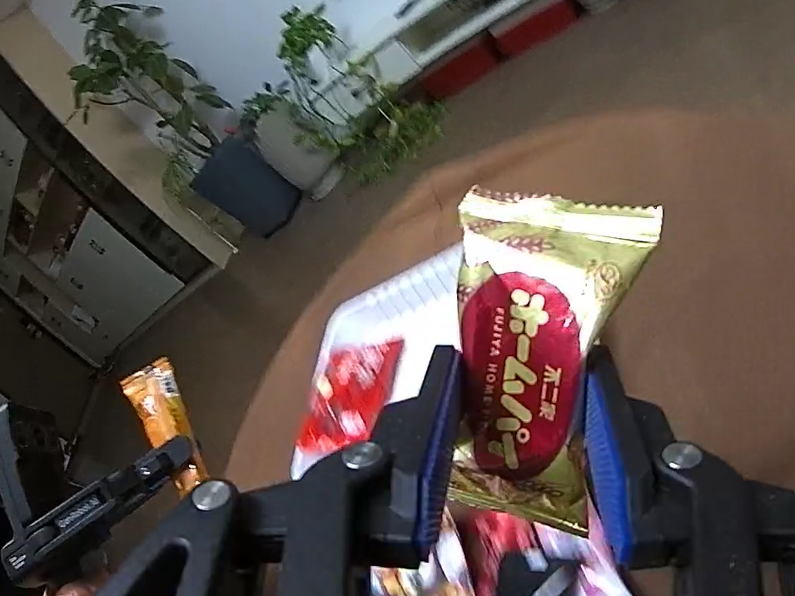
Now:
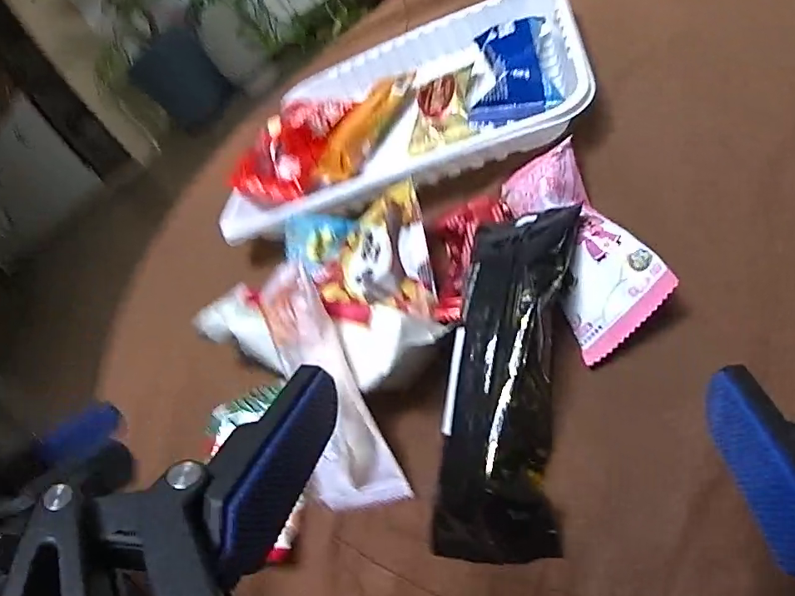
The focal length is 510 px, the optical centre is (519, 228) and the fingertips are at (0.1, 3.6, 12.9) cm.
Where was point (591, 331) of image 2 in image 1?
out of view
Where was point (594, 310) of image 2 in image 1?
out of view
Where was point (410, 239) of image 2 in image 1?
[448, 547]
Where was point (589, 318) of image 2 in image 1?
out of view
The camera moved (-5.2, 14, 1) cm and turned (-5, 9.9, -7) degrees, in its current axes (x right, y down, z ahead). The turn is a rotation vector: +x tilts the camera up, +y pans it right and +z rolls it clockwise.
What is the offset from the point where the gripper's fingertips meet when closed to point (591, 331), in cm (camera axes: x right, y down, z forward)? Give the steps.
Match in image 1: out of view, so can't triangulate
Estimated depth: about 19.2 cm
Right of the camera: about 2.8 cm
Down from the camera: about 4.0 cm
From the fingertips = (right, down, depth) - fingertips = (2.8, 4.0, 19.2) - (0.1, 3.6, 12.9) = (2.7, 0.4, 6.3) cm
Between the fingers? no
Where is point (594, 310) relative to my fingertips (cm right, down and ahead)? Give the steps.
Match in image 1: out of view, so can't triangulate
Estimated depth: about 19.2 cm
Right of the camera = (x - centre x) * depth / focal length = (594 - 519) * 19.2 / 510 = 2.8 cm
Down from the camera = (y - centre y) * depth / focal length = (310 - 228) * 19.2 / 510 = 3.1 cm
From the fingertips = (right, down, depth) - fingertips = (2.8, 3.1, 19.2) - (0.1, 3.6, 12.9) = (2.7, -0.5, 6.3) cm
Between the fingers? no
